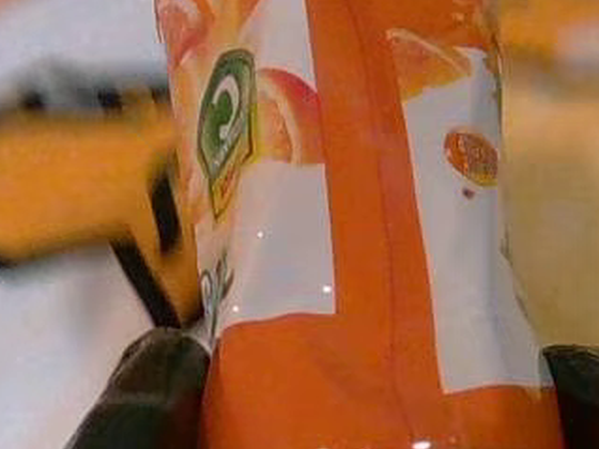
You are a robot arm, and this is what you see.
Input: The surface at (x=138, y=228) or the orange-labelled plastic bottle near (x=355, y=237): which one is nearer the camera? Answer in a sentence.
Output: The orange-labelled plastic bottle near (x=355, y=237) is the nearer one.
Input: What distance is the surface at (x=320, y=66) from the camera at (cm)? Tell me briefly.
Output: Estimated at 9.9 centimetres.
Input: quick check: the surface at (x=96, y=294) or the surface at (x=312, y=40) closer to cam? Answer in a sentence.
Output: It looks like the surface at (x=312, y=40) is nearer.
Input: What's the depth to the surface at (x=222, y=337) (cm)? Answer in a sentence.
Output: I'd estimate 8.4 centimetres.
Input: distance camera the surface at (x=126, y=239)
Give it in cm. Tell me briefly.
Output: Somewhere near 16.1 centimetres.
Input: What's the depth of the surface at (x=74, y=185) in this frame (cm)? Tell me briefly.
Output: About 17.4 centimetres from the camera.
